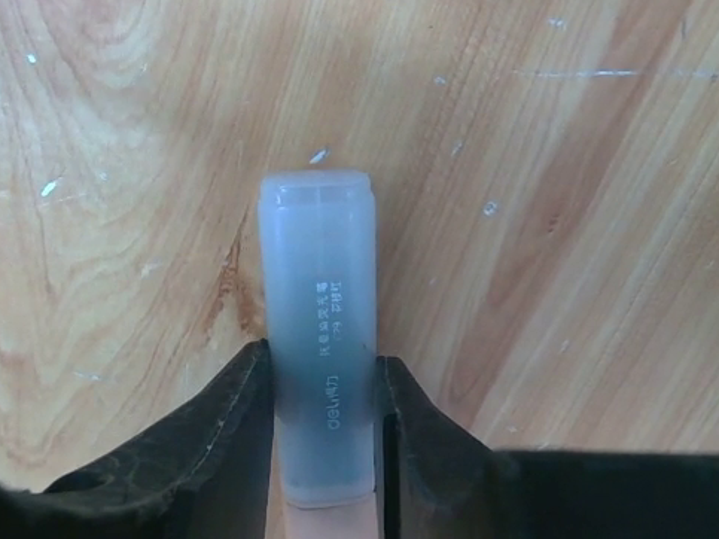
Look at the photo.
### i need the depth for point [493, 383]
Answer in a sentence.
In camera coordinates, point [493, 383] has a depth of 6.5 in.

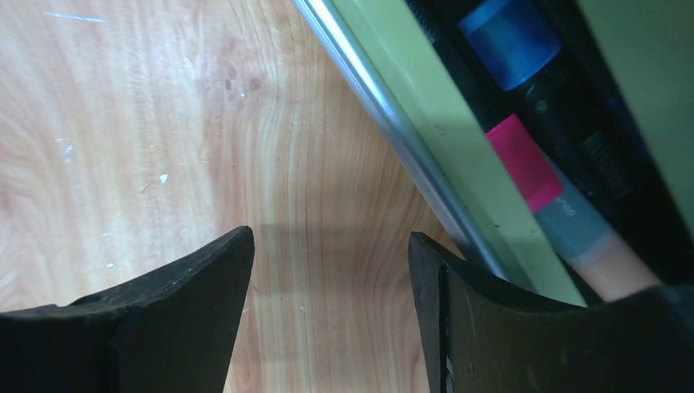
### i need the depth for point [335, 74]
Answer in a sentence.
In camera coordinates, point [335, 74] has a depth of 6.2 in.

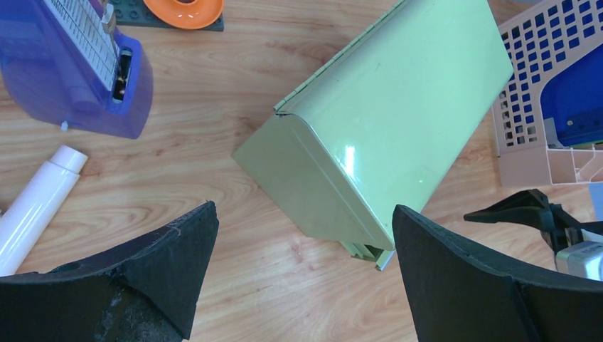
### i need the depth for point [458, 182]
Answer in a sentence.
In camera coordinates, point [458, 182] has a depth of 21.9 in.

